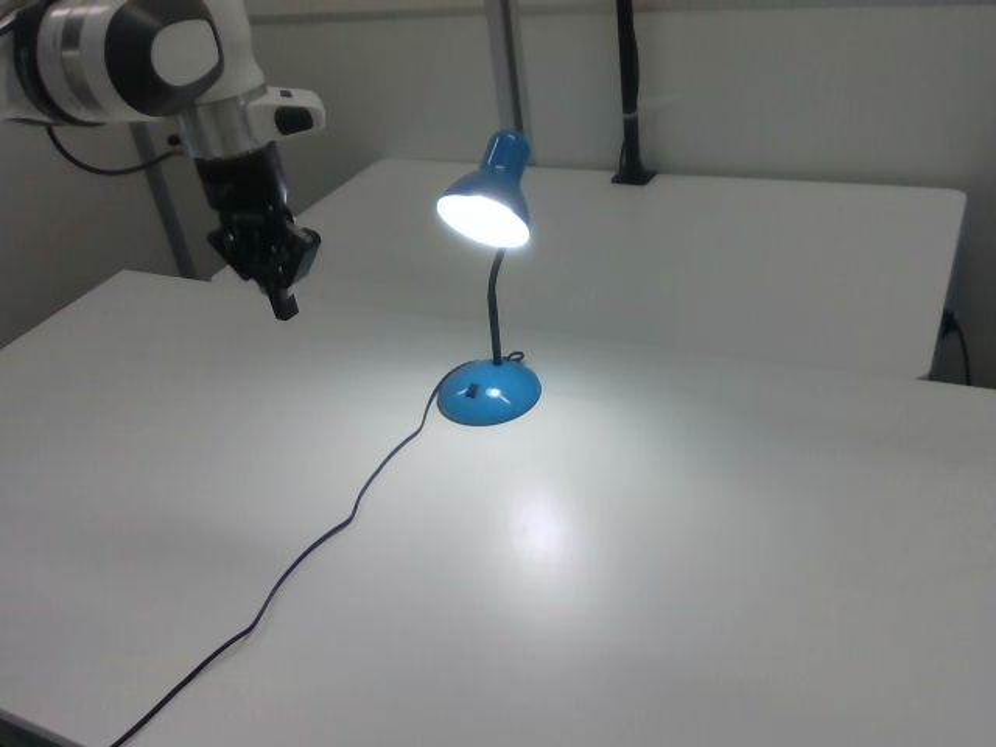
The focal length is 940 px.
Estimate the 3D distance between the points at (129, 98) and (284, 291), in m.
0.26
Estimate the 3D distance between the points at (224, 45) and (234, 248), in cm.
21.3
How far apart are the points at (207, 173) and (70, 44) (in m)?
0.17
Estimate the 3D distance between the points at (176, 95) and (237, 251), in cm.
22.5
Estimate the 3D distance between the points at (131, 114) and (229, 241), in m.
0.22
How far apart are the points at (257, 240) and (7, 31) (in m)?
0.26
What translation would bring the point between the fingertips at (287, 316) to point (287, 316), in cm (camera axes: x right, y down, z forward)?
0.3, 0.1, -1.2
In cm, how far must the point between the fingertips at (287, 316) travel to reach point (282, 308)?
2.1
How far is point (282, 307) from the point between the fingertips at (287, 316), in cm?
2.2
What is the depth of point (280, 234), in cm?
88.5
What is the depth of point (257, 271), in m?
0.93
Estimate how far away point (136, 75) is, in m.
0.71
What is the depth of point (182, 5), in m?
0.74
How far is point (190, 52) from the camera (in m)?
0.74
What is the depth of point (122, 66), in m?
0.70
